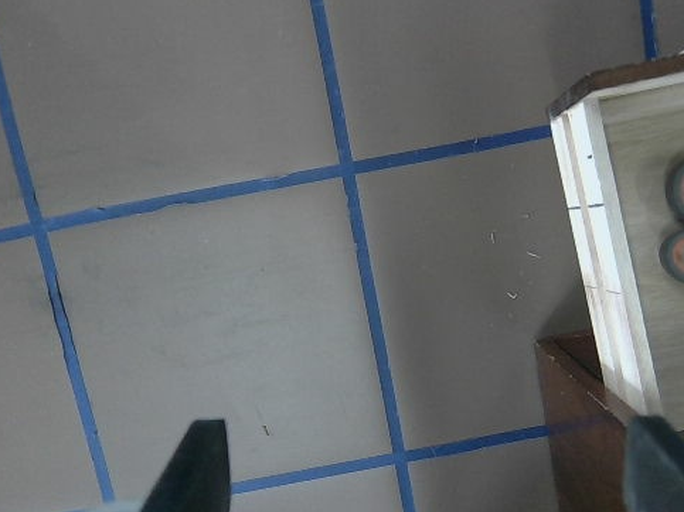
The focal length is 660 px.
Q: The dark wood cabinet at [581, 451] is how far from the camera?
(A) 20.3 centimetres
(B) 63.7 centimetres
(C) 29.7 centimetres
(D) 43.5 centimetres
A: (D)
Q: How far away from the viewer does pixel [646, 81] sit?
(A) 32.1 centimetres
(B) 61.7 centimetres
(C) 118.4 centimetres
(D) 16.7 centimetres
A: (A)
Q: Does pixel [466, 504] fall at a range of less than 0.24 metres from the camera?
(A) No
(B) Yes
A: (A)
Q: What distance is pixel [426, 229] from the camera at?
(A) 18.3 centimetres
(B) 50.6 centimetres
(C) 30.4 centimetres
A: (B)
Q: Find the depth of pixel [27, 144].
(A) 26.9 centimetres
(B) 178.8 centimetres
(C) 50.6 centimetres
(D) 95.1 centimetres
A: (C)
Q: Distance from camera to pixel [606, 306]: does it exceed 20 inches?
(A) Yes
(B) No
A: (B)
